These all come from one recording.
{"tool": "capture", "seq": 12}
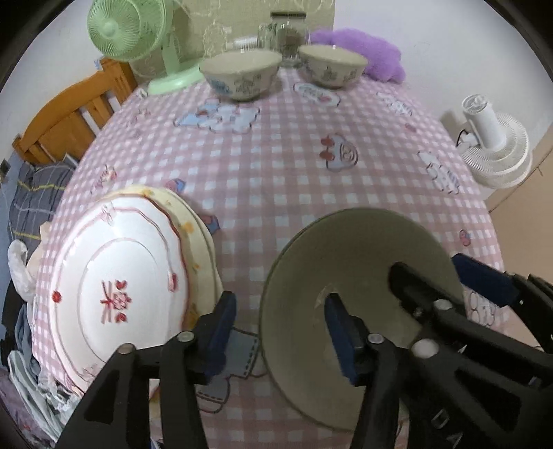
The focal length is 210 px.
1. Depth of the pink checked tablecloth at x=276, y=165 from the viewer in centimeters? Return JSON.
{"estimate_cm": 21.9}
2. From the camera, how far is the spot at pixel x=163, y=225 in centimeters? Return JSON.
{"estimate_cm": 13.4}
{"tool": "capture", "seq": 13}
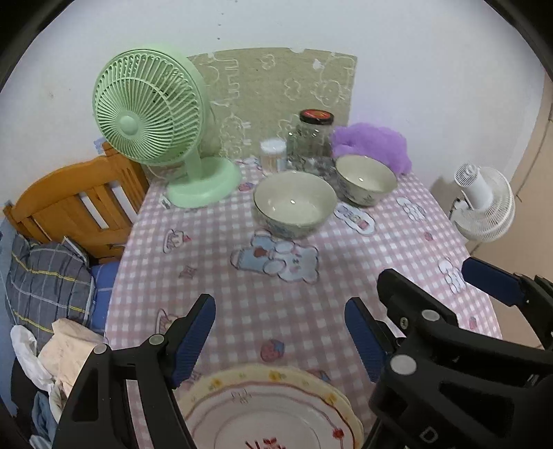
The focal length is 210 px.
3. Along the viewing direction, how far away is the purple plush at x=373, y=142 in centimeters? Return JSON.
{"estimate_cm": 41.6}
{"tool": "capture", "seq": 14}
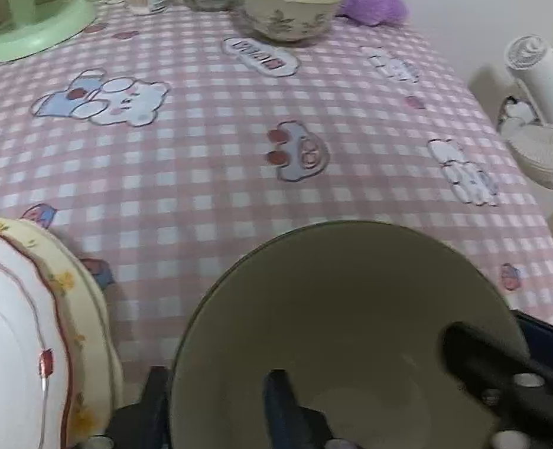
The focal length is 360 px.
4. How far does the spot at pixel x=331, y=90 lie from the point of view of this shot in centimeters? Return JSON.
{"estimate_cm": 33.1}
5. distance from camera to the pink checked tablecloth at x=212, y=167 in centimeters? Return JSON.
{"estimate_cm": 25.2}
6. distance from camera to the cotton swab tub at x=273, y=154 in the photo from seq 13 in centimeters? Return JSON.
{"estimate_cm": 40.3}
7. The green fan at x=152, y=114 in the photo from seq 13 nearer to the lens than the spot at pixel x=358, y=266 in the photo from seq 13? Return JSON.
{"estimate": true}
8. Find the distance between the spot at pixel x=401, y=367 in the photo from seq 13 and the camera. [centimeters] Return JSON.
{"estimate_cm": 4.4}
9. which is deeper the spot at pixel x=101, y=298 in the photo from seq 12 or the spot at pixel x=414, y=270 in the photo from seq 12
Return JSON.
{"estimate": "spot at pixel x=101, y=298 in the photo from seq 12"}
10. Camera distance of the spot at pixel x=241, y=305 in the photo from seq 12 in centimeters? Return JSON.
{"estimate_cm": 16.3}
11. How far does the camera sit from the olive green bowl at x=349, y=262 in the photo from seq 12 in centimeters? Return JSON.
{"estimate_cm": 11.8}
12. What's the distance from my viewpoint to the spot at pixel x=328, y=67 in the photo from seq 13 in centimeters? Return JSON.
{"estimate_cm": 34.2}
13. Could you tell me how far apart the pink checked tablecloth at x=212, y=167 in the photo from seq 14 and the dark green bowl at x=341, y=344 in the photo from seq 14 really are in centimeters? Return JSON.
{"estimate_cm": 16.2}
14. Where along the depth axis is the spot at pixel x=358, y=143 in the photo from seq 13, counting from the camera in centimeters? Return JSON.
{"estimate_cm": 43.1}
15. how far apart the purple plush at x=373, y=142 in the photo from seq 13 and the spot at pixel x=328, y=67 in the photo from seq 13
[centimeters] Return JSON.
{"estimate_cm": 20.2}
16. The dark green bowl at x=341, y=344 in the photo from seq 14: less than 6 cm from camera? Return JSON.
{"estimate": false}
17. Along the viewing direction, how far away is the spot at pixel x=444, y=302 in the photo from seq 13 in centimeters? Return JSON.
{"estimate_cm": 26.5}
